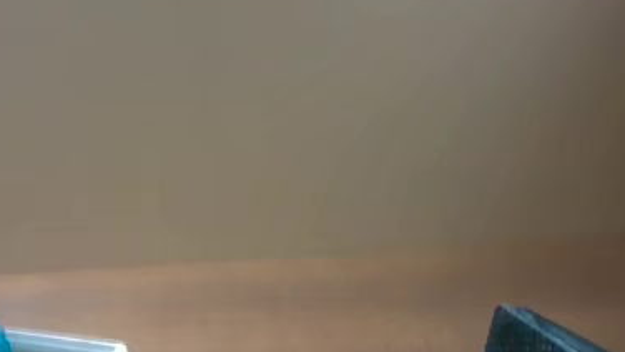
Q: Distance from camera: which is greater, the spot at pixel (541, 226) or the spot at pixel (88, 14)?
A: the spot at pixel (541, 226)
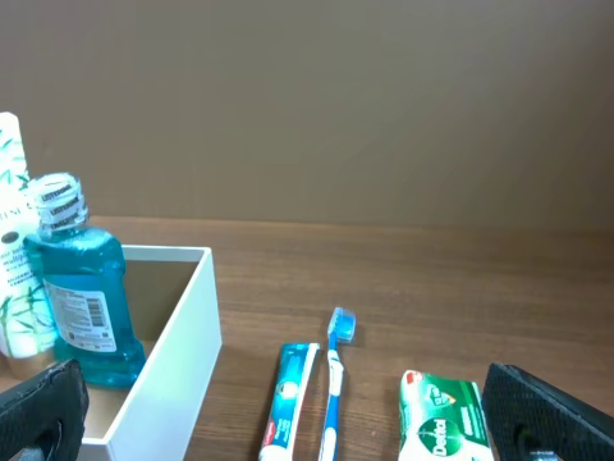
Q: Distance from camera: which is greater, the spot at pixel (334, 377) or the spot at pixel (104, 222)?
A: the spot at pixel (104, 222)
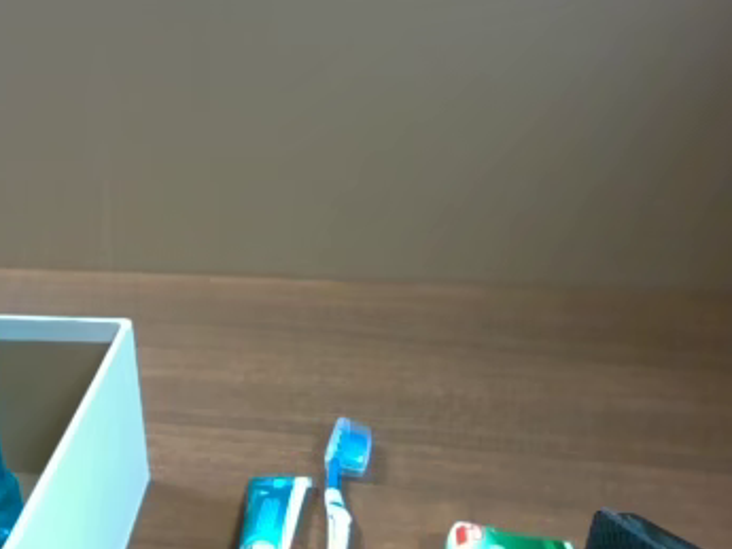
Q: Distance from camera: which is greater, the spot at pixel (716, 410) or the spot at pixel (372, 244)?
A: the spot at pixel (372, 244)
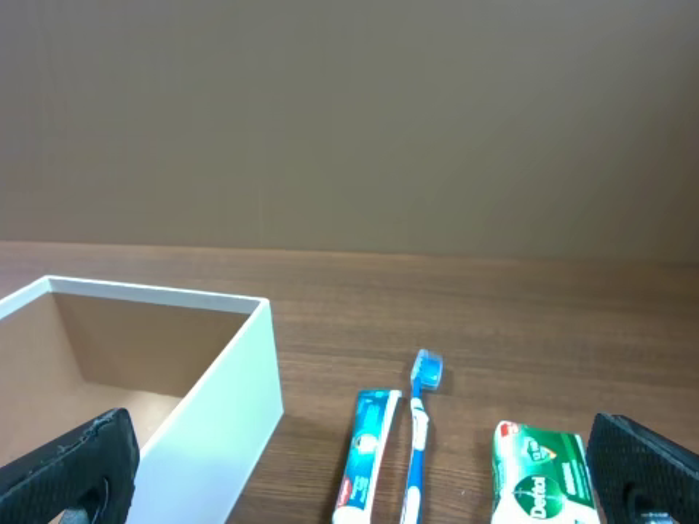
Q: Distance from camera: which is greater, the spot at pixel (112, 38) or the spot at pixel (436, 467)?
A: the spot at pixel (112, 38)
